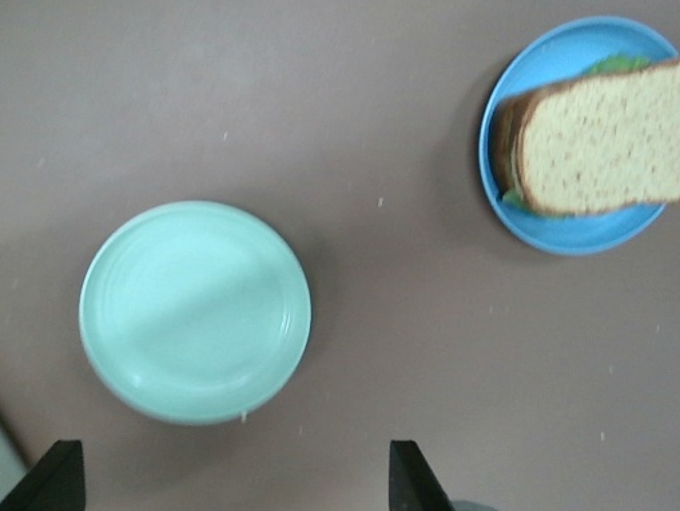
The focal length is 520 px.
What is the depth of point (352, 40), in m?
0.433
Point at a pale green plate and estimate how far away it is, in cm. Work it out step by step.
Pixel: (197, 305)
Edges: (79, 313), (310, 313)
Size in pixels = 310 - 79 = 231 px
Physical size ≈ 19.9 cm
Distance = focal length · physical size / size in pixels = 520 · 19.9 / 231 = 44.8 cm
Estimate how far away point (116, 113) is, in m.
0.429
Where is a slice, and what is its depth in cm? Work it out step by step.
Pixel: (601, 142)
Edges: (588, 76), (608, 210)
Size in pixels = √((608 - 588)² + (210 - 76)²) = 135 px
Physical size ≈ 10.8 cm
Distance = focal length · physical size / size in pixels = 520 · 10.8 / 135 = 41.6 cm
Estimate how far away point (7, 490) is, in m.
0.439
